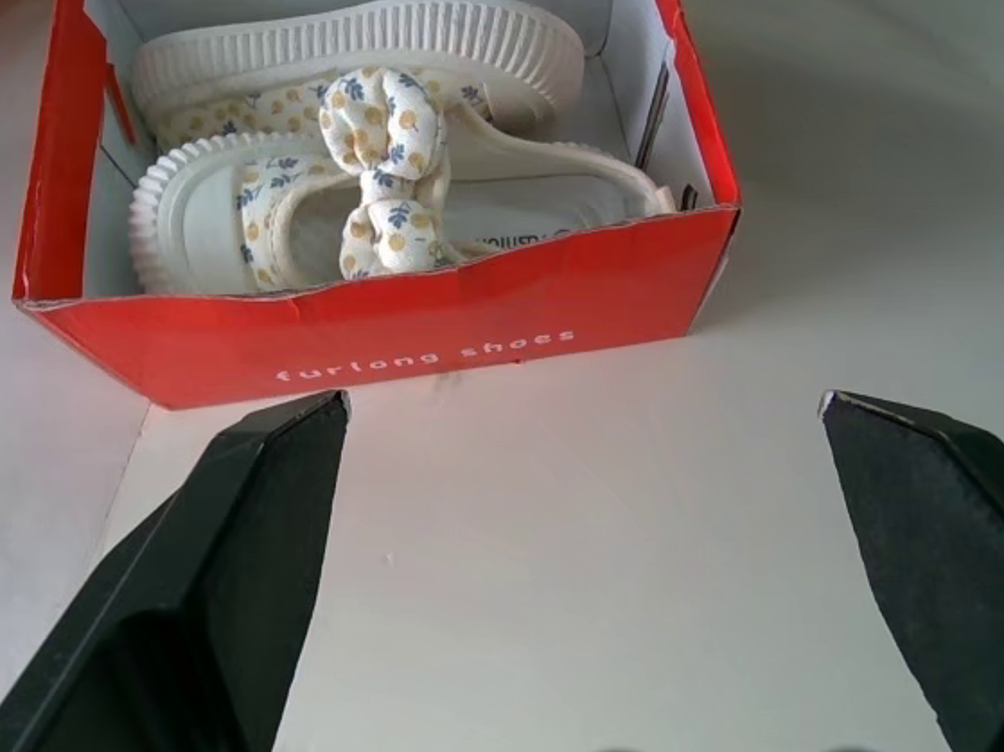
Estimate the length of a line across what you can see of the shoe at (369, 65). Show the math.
Real size: about 15.4 cm
Edge pixels: (132, 79), (583, 54)
Apparent size = sqrt((583 - 132)^2 + (79 - 54)^2) = 452 px
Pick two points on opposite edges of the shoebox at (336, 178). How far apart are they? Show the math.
Real size: about 19.3 cm
Edge pixels: (31, 178), (735, 178)
Apparent size = 735 - 31 = 704 px
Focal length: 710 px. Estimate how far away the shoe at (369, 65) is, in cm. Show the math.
Depth = focal length * real size / apparent size = 710 * 15.4 / 452 = 24.2 cm
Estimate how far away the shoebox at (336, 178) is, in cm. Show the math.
Depth = focal length * real size / apparent size = 710 * 19.3 / 704 = 19.5 cm
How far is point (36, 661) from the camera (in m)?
0.057
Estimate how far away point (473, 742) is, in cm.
20.7
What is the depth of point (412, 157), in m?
0.203
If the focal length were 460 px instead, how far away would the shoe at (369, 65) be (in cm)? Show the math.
Depth = focal length * real size / apparent size = 460 * 15.4 / 452 = 15.7 cm
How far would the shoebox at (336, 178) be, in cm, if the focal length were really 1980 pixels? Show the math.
Depth = focal length * real size / apparent size = 1980 * 19.3 / 704 = 54.3 cm
